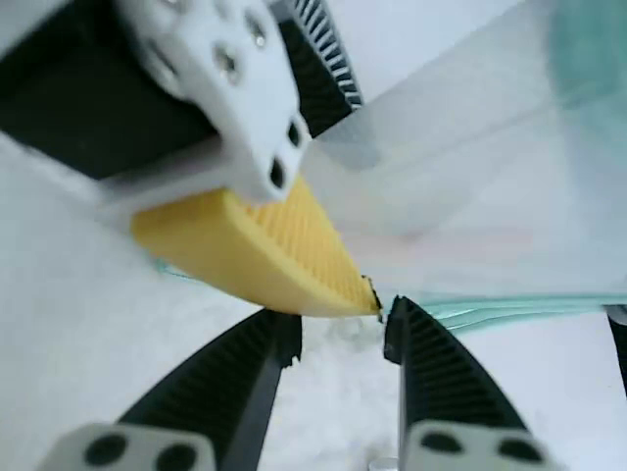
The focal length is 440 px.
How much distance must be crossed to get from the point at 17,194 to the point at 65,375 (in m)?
0.079

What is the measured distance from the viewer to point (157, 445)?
0.071m

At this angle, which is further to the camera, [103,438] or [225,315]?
[225,315]

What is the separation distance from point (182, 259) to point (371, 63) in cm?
29.1

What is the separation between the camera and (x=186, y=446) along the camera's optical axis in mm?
71

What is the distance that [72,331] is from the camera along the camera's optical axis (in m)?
0.190

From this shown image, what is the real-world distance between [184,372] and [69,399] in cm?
12.3

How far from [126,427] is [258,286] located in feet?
0.122

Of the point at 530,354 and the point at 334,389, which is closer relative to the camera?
the point at 334,389

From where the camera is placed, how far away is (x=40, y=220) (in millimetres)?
192

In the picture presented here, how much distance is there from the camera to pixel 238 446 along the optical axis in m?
0.081

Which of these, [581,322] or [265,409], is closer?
[265,409]

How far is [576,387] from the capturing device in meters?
0.394

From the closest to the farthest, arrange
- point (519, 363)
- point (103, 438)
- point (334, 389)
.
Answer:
point (103, 438) → point (334, 389) → point (519, 363)

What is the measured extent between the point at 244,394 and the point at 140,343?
0.443 ft

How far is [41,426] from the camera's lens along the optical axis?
17.7 centimetres

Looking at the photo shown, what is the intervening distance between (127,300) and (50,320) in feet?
0.102

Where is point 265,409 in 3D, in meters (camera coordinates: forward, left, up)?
(0.105, 0.013, -0.041)

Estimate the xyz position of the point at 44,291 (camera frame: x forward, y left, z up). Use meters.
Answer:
(0.187, 0.118, -0.024)

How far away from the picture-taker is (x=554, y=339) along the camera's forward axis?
1.284 ft

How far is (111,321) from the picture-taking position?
19.9 centimetres

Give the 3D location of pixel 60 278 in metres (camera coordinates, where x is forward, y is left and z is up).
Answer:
(0.192, 0.113, -0.018)

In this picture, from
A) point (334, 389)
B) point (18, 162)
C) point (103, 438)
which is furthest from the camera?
point (334, 389)
